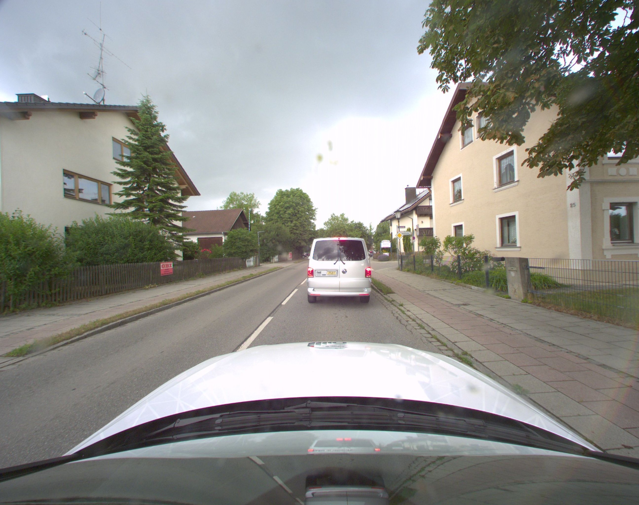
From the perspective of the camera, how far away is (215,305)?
7101 mm

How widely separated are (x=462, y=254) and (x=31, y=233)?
45.9 feet

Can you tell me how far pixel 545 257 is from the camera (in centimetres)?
917

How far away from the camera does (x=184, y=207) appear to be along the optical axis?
1388 cm

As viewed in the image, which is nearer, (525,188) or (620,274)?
(620,274)

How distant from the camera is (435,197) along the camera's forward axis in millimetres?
16967

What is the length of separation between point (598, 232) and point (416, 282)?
238 inches

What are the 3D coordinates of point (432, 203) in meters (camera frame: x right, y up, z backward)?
(7.85, 3.38, -17.28)

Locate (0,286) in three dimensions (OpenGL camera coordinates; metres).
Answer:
(-7.91, -0.85, -5.85)

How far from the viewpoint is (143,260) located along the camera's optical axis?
1068cm

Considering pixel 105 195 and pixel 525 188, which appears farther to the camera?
pixel 105 195

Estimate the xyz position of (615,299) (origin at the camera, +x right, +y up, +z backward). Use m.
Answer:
(7.05, -1.16, -5.78)

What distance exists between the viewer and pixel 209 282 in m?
12.0

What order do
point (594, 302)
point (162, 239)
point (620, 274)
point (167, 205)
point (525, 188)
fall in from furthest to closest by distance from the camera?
point (167, 205)
point (162, 239)
point (525, 188)
point (620, 274)
point (594, 302)

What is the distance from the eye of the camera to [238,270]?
66.4 feet

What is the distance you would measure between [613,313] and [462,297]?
2.92m

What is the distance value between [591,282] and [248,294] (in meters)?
11.7

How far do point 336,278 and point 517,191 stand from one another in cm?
934

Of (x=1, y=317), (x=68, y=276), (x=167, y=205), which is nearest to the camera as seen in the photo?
(x=1, y=317)

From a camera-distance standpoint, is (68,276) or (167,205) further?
(167,205)

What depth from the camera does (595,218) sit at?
26.1ft

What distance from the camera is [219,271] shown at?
16817 mm

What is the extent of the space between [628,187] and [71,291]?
18.2m
